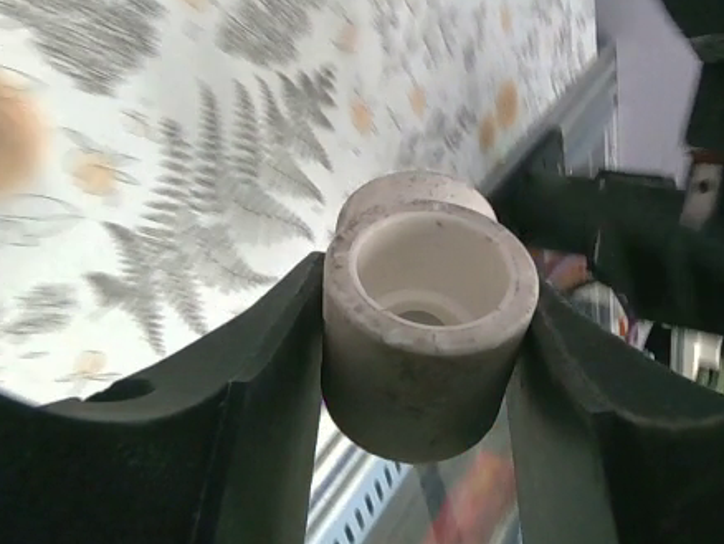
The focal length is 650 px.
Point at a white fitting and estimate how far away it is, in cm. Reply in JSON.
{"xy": [432, 285], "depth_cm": 12.3}
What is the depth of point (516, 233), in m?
0.524
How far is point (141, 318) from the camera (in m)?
0.247
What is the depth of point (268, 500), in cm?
7.8
